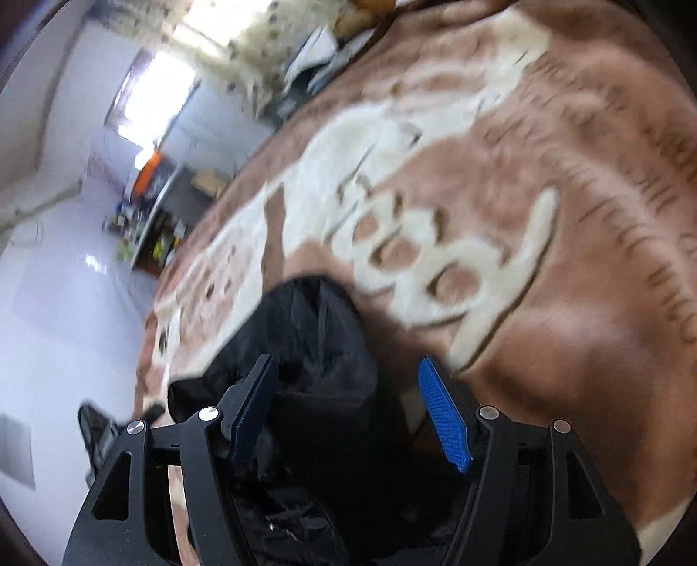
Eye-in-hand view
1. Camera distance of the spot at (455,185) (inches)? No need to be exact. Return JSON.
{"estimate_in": 9}
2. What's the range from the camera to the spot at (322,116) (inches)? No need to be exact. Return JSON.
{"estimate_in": 20}
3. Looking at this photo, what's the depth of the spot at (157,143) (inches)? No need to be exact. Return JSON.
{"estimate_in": 49}
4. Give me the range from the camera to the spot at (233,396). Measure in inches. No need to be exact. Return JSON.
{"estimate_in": 4}
